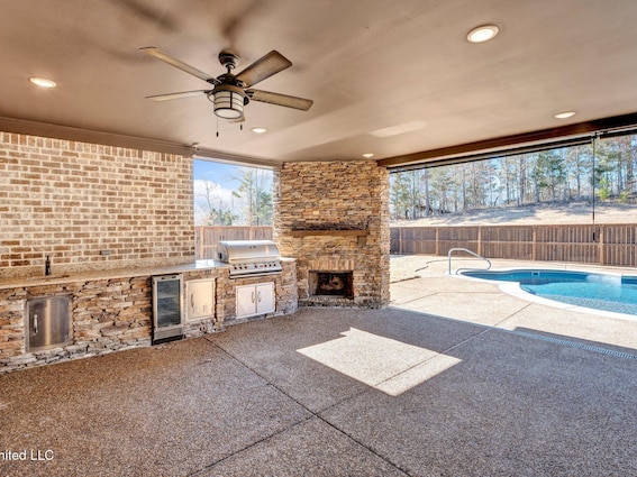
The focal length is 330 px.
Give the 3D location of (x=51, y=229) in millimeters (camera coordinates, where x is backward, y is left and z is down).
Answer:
(-3946, 3236, -108)

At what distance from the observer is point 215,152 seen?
5.24m

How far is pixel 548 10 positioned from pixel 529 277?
366 inches

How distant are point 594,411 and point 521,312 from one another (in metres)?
3.03

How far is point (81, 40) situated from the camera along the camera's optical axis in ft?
6.97

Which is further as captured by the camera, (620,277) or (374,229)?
(620,277)

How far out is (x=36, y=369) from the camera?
333 cm

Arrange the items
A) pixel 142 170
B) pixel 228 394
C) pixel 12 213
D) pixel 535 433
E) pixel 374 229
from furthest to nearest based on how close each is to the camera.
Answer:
pixel 374 229
pixel 142 170
pixel 12 213
pixel 228 394
pixel 535 433

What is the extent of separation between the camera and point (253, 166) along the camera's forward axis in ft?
19.2

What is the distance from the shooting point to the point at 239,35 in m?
2.09

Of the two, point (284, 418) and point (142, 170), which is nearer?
point (284, 418)

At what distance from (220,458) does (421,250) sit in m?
13.4

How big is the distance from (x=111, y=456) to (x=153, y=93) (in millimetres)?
2868

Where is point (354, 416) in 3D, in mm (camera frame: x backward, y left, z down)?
(-2496, -270, 1351)

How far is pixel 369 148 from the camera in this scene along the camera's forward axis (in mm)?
5092

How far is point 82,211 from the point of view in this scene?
416 centimetres

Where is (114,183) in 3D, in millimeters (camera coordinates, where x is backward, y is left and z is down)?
(-4388, 2745, -738)

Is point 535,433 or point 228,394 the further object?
point 228,394

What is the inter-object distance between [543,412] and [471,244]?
36.9 ft

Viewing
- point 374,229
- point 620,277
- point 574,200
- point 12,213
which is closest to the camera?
point 12,213

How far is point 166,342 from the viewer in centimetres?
414

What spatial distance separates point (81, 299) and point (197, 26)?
316cm

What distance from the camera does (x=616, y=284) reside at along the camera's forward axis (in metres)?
8.21
